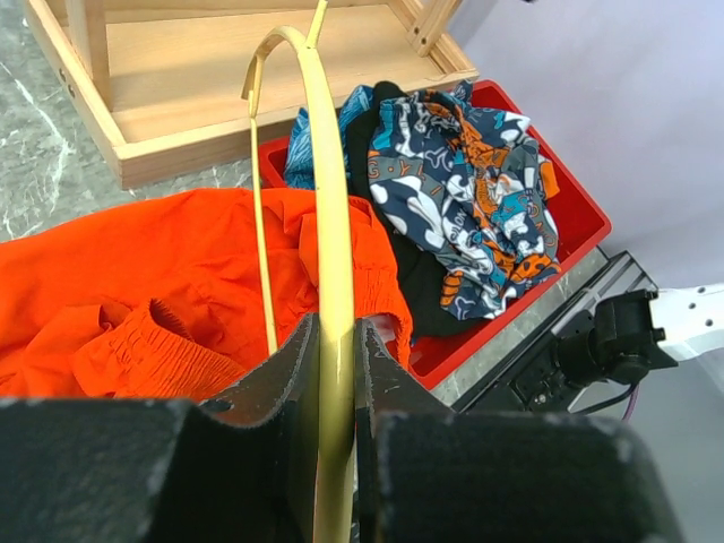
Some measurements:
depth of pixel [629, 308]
47.5 centimetres.
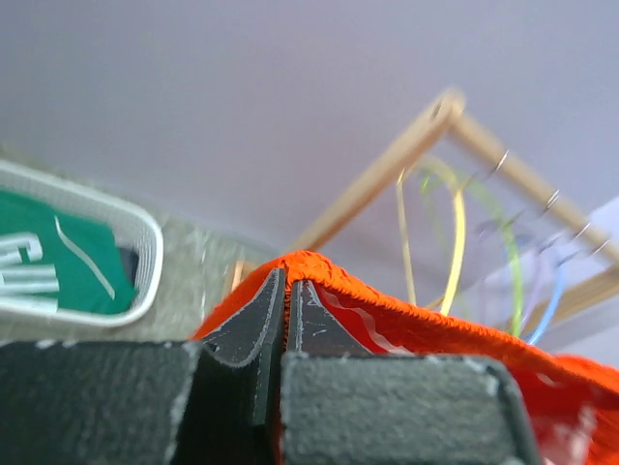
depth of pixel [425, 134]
46.2 centimetres.
